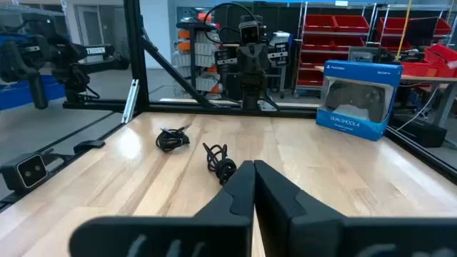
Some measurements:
need to line the fingers up with the black coil at pixel 221,166, which way, left or right? Answer: Left.
Question for the scene: gripper goes 16 centimetres ahead in its facing direction — is the black coil at pixel 221,166 still beyond it? (yes/no) Answer: Yes.
